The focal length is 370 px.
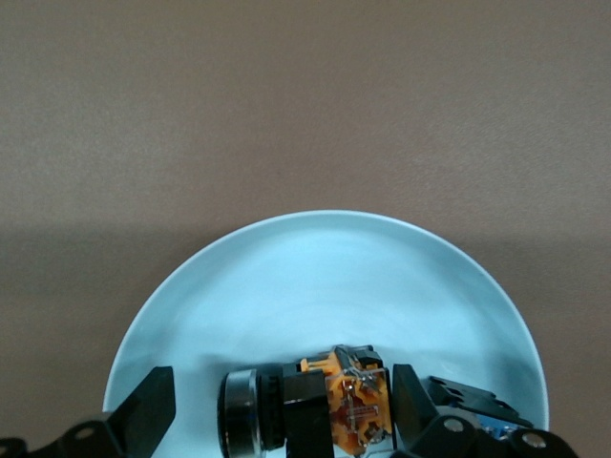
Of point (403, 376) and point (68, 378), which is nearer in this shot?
point (403, 376)

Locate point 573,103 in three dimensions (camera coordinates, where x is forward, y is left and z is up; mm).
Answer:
(170, -122, 60)

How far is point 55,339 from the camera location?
0.545 ft

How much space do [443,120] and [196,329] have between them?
14.6 centimetres

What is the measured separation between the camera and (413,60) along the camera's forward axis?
166 mm

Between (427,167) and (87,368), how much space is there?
0.592 feet

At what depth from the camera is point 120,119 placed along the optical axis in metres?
0.162

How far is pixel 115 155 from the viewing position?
163 mm

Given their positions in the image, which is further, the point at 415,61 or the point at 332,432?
the point at 415,61

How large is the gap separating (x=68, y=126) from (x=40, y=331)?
0.305ft

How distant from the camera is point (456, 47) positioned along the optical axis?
0.546 feet

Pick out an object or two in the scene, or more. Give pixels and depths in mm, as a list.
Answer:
- light-blue plate (326, 287): 167 mm
- orange switch (305, 411): 129 mm

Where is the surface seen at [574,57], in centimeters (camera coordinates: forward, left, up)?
(16.9, -12.2, 8.0)

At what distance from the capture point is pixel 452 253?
5.98 inches

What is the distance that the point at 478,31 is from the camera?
166 millimetres

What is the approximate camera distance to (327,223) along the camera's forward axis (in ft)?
0.514

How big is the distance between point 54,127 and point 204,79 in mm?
69
